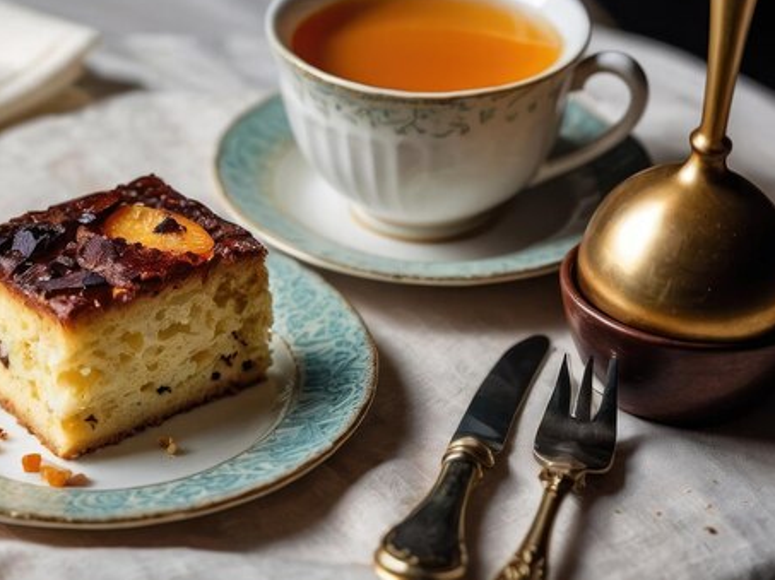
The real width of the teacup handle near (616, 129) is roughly 2.5 cm.
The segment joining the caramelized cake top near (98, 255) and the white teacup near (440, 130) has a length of 13.0 cm.
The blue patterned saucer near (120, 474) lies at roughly 57.6 cm from the camera.
